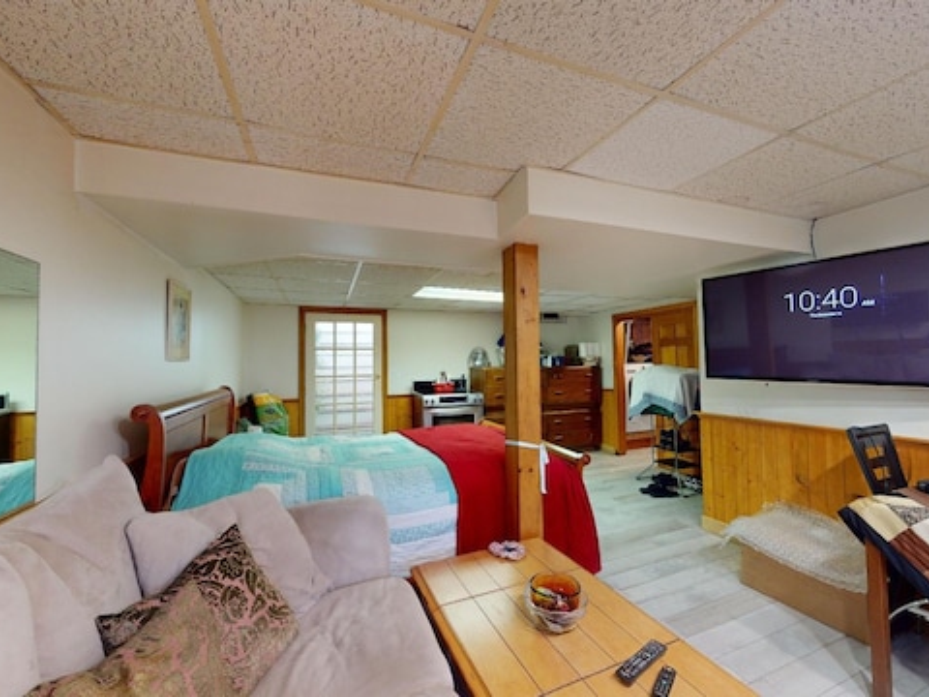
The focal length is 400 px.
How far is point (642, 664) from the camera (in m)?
1.162
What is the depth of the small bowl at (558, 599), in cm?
134.7
